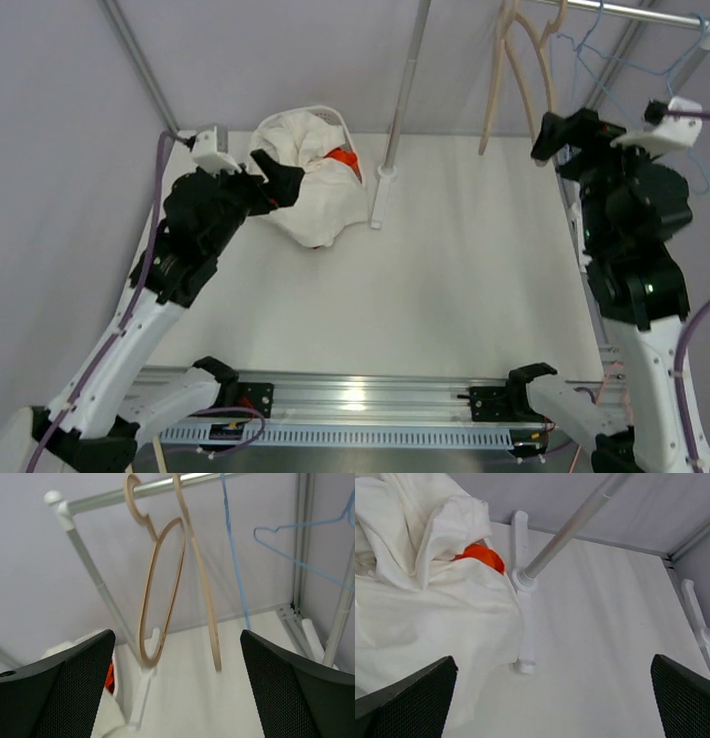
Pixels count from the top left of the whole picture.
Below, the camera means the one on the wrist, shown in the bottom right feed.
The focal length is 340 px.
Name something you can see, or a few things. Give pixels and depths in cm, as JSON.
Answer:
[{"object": "orange cloth", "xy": [478, 556], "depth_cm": 45.8}]

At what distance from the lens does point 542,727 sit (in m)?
0.518

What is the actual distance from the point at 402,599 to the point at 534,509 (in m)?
0.433

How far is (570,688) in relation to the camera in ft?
1.901

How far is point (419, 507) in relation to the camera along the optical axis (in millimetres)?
413

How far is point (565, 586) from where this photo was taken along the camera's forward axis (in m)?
0.709

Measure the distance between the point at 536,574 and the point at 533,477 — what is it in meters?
0.199

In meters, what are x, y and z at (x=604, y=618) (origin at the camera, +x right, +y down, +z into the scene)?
(0.153, 0.029, 0.707)

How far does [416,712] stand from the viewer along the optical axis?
109mm

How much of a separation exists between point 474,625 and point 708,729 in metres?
0.330

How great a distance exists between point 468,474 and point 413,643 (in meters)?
0.391

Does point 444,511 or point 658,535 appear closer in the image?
point 444,511

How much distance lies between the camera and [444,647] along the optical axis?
37.3 centimetres

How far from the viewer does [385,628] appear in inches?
14.43

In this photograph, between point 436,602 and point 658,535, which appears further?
point 658,535

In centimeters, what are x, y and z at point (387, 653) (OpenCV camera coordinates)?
(-14.7, 5.0, 34.8)

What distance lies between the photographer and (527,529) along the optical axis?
73.6cm

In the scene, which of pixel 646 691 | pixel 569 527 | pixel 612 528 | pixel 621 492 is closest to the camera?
pixel 569 527
